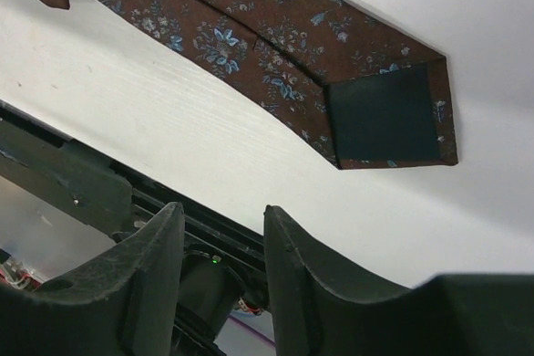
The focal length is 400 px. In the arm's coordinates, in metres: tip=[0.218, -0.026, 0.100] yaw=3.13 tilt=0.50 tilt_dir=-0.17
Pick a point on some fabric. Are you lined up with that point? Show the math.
Fabric: at (245, 18)
Where the gripper would land: (299, 101)
Offset right in the picture ≈ -0.034 m
Offset up in the picture ≈ 0.033 m
Picture right, in the arm's axes = (cos(yaw), sin(yaw)) = (cos(3.13), sin(3.13)) = (-1.000, 0.012)
Picture up, in the arm's axes = (-sin(yaw), cos(yaw)) = (-0.012, -1.000)
Move = offset right · picture right + offset up · picture up = -0.034 · (-1.000, 0.012) + 0.033 · (-0.012, -1.000) = (0.034, -0.033) m
Goal = tip + move = (0.218, -0.026) + (0.034, -0.033) = (0.252, -0.059) m
Length of the move = √(0.034² + (-0.033)²) = 0.047 m
Lined up (within 0.02 m)? 0.047 ≥ 0.02, so no
